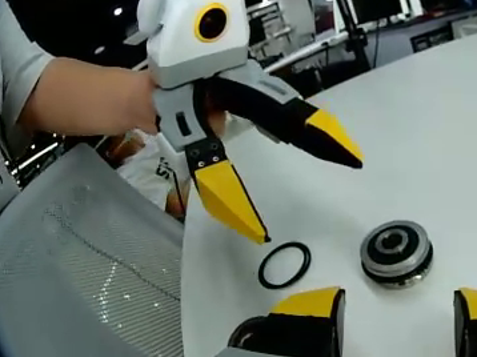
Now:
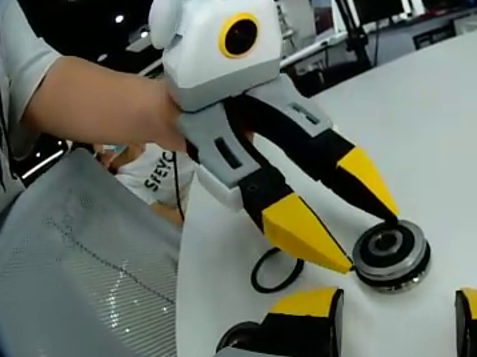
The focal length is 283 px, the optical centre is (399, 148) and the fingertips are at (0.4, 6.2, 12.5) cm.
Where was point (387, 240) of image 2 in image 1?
[393, 239]
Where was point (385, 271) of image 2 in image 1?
[390, 268]
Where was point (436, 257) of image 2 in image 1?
[438, 256]
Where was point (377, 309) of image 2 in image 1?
[382, 305]
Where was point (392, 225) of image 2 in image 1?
[398, 225]
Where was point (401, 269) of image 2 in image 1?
[405, 267]
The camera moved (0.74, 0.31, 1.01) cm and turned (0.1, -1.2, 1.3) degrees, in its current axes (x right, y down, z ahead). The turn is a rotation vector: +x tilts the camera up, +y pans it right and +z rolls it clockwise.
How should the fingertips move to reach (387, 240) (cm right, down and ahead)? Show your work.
In image 1: (393, 239)
Lens distortion: too large to triangulate
Estimated depth ≈ 14.8 cm
Right of the camera ≈ -0.7 cm
Down from the camera ≈ 5.0 cm
From the fingertips = (right, down, depth) - fingertips = (-0.7, 5.0, 14.8) - (0.4, 6.2, 12.5) = (-1.1, -1.2, 2.3) cm
Between the fingers? no
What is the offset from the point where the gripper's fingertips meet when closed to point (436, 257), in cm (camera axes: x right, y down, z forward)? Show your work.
In image 1: (438, 256)
Lens distortion: small
Without the rotation = (438, 256) rotated by (-0.1, 1.2, -1.3) degrees = (447, 256)
Shift in x = 447 - 436 = 11 px
Pixels from centre = 447 - 399 = 48 px
Depth = (focal length * move right - pixels from centre * move ahead) / shift = (283 * 0.74 - 48 * 1.01) / 11 = (209.42 - 48.48) / 11 = 160.94 / 11 = 14.6 cm
Right of the camera ≈ 2.0 cm
Down from the camera ≈ 5.9 cm
From the fingertips = (right, down, depth) - fingertips = (2.0, 5.9, 14.6) - (0.4, 6.2, 12.5) = (1.6, -0.3, 2.1) cm
Between the fingers? no
